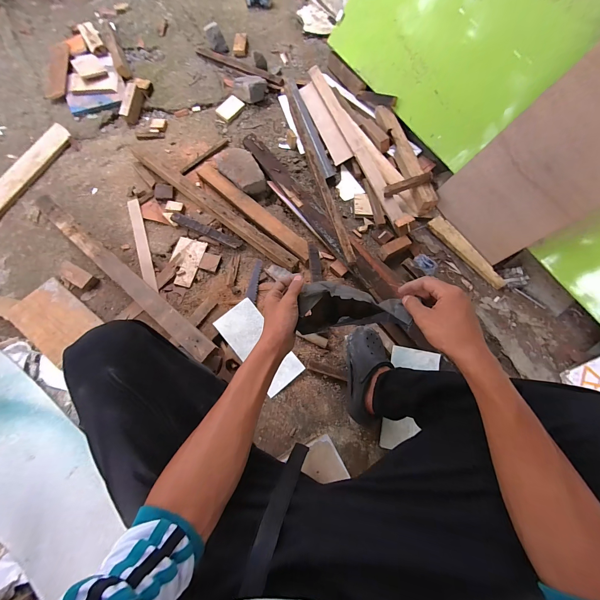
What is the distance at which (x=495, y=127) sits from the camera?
3.142 ft

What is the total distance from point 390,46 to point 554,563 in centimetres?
150.5

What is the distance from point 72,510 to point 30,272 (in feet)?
2.49

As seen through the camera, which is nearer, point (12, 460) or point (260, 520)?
point (260, 520)

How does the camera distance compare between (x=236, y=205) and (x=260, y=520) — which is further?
(x=236, y=205)

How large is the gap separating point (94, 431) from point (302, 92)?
1.42m

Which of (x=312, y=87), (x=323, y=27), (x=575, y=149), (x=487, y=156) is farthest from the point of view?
(x=323, y=27)

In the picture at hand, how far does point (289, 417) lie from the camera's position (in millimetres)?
804

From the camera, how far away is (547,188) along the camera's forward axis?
0.78m

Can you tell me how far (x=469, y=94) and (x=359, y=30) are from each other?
0.57 metres

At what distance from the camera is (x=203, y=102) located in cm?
128.1

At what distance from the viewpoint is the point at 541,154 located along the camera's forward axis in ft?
2.52

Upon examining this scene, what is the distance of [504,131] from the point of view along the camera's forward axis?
2.719ft

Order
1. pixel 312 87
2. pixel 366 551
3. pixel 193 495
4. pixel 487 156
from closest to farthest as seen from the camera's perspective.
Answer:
pixel 193 495, pixel 366 551, pixel 487 156, pixel 312 87

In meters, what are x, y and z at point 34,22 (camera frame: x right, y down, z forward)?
(-1.458, -1.522, 1.529)

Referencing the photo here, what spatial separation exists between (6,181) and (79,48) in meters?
0.82

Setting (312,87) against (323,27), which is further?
(323,27)

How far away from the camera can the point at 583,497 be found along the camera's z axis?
0.26m

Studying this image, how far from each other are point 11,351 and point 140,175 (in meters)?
0.74

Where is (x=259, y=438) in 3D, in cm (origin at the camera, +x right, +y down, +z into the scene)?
(-11.3, 38.8, 78.1)

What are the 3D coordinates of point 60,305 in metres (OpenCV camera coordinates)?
(-0.782, 0.017, 0.910)

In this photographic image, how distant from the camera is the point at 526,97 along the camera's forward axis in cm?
89.4

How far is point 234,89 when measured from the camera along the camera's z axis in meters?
1.25
